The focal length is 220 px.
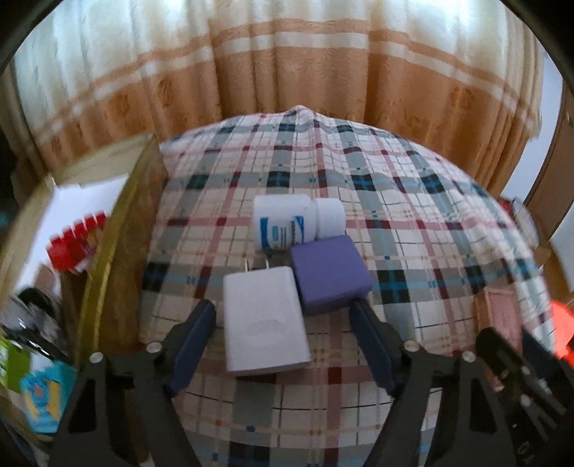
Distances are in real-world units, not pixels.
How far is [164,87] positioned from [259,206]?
1.603 feet

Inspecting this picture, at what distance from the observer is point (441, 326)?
104mm

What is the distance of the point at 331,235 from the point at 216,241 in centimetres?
8.2

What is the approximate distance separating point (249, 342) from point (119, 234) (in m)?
0.10

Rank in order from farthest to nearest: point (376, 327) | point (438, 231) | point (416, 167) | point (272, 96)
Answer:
point (272, 96) → point (416, 167) → point (438, 231) → point (376, 327)

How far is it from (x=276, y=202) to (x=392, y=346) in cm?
9.7

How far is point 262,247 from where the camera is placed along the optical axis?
0.13m

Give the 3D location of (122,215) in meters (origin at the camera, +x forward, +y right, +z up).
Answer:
(0.115, -0.103, 0.020)

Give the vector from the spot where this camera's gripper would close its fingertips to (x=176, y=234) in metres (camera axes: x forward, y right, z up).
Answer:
(0.032, -0.083, 0.043)

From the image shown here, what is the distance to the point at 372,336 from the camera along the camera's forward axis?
82 mm

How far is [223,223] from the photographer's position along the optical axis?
6.57 inches

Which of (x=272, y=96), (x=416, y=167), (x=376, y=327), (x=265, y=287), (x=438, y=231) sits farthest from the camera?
(x=272, y=96)

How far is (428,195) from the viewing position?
0.575 feet

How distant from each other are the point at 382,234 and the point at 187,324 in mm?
141

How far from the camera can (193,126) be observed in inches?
19.06

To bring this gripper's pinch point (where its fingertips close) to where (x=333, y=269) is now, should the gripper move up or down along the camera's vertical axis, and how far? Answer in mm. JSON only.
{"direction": "up", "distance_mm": 22}

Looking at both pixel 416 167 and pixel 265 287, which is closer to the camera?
pixel 265 287

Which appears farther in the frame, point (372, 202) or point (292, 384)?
point (372, 202)

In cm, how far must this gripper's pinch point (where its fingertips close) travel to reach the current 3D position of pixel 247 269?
3.0

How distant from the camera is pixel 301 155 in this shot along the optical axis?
0.710 ft

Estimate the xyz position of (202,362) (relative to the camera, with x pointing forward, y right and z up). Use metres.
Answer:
(0.103, -0.043, -0.065)

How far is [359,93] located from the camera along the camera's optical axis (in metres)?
0.34

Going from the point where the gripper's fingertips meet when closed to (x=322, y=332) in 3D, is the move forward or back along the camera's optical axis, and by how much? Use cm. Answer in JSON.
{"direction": "back", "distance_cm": 1.8}

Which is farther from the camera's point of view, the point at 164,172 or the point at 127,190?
the point at 164,172

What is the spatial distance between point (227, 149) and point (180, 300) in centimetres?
17.8

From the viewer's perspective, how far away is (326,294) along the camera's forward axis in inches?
4.17

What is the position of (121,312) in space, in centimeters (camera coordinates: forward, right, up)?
(9.8, -9.2, -3.9)
